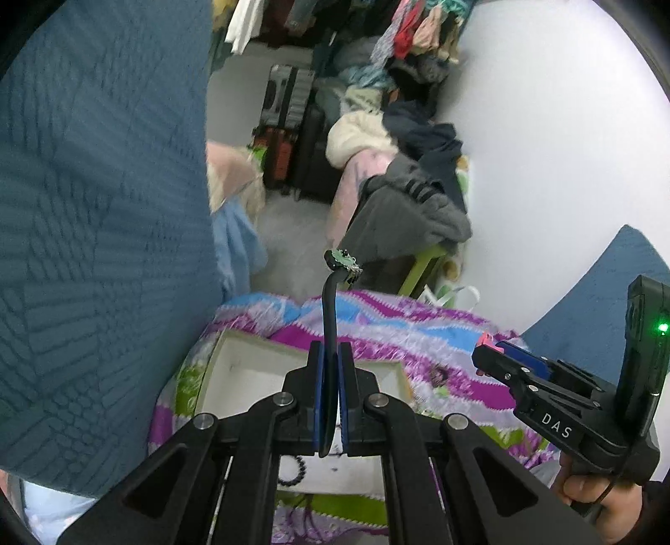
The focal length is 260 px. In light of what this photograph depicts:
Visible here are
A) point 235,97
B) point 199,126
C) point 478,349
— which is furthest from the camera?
point 235,97

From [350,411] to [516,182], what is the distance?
38.99 inches

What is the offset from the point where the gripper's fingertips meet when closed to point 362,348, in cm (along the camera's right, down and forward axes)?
(5.7, 8.3, 31.4)

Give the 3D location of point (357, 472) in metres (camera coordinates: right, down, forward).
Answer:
(0.041, 0.280, 0.303)

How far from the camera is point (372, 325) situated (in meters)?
0.509

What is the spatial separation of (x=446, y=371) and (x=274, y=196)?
150.2 cm

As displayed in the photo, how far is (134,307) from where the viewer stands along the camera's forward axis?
0.170m

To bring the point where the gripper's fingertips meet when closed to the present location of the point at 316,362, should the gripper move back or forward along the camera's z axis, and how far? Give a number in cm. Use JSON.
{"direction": "back", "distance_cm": 3.0}

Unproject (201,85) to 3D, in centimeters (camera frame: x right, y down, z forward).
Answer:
(-13.3, -20.4, 18.5)

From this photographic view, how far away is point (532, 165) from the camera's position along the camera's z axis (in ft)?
2.012

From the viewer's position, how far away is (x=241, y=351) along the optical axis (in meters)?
0.337

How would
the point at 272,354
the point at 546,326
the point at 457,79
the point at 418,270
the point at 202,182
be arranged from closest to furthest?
1. the point at 202,182
2. the point at 272,354
3. the point at 546,326
4. the point at 418,270
5. the point at 457,79

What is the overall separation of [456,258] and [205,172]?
0.970 meters

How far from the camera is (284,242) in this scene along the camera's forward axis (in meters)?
1.319

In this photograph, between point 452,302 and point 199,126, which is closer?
point 199,126

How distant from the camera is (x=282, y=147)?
1.438 meters

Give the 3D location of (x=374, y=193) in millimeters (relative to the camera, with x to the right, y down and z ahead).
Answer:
(166, -324, 901)

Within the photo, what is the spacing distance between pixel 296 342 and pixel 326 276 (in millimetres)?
813

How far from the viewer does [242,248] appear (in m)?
0.546

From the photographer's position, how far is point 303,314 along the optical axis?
1.536 feet

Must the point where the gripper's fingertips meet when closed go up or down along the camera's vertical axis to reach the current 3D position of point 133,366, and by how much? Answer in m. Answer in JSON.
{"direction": "down", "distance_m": 0.038}

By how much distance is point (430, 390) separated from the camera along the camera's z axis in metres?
0.423

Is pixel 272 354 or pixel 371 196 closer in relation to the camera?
pixel 272 354

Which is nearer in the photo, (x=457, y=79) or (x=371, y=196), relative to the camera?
(x=371, y=196)

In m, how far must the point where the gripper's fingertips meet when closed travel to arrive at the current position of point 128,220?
0.171

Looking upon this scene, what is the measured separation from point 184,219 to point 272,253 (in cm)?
101.3

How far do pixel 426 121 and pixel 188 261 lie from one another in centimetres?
115.1
